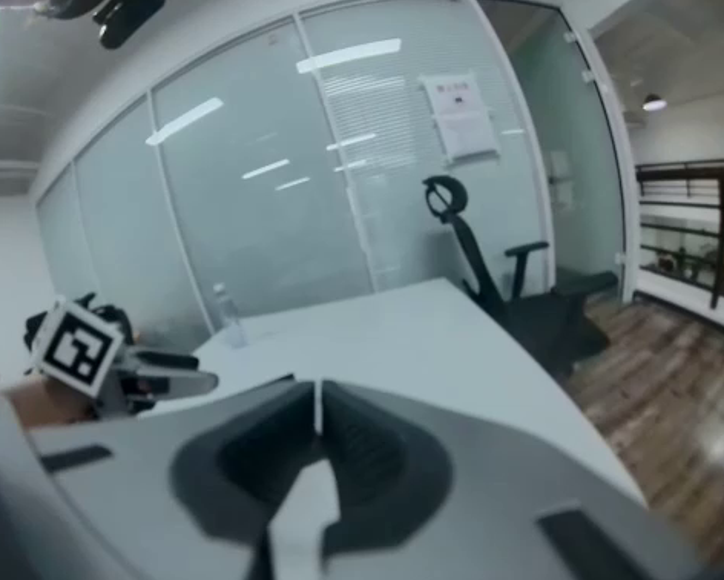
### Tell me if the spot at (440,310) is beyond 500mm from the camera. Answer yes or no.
yes

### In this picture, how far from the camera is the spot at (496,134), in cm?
104.0cm

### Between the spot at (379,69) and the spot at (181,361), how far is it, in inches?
57.5in

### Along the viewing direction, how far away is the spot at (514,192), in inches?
44.8in

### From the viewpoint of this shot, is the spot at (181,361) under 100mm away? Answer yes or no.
no

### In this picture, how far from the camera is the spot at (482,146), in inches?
41.5in

